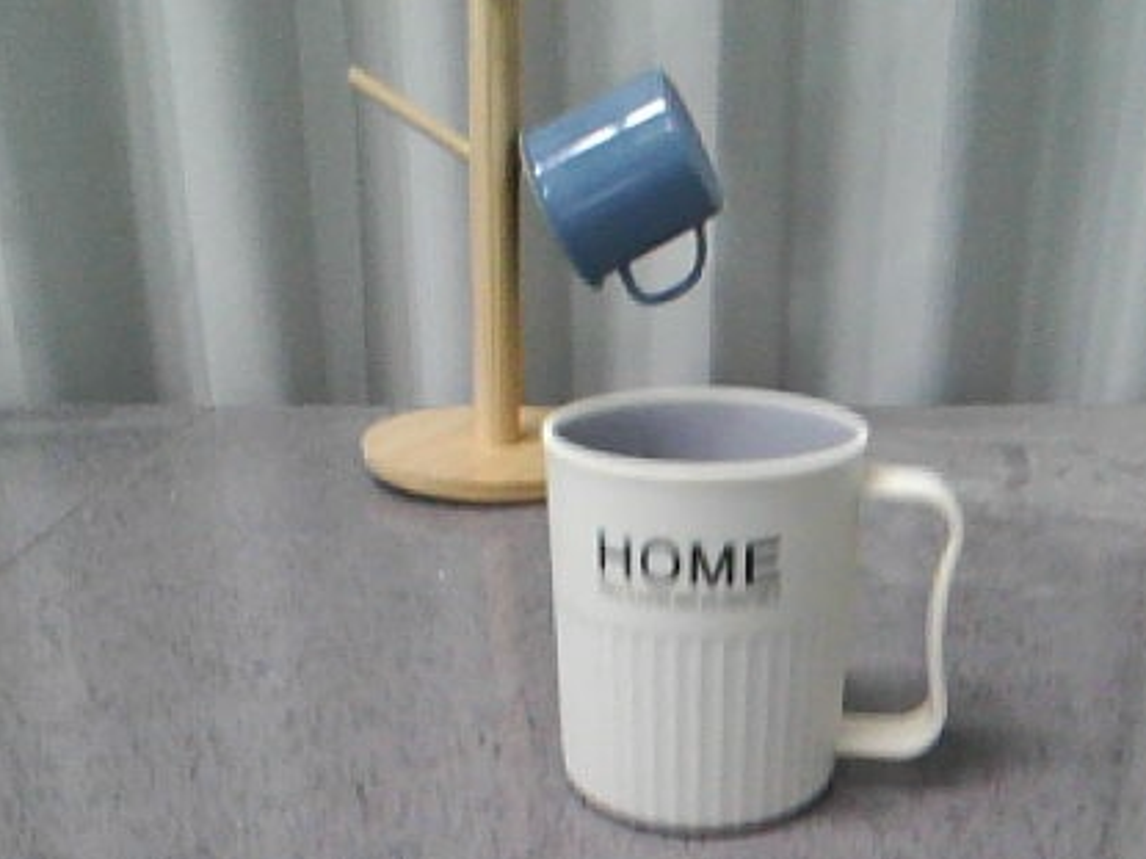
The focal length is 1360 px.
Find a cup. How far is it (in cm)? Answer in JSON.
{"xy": [702, 504], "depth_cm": 31.2}
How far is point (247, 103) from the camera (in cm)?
72.5
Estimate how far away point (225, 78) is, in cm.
71.7
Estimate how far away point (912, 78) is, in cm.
73.7
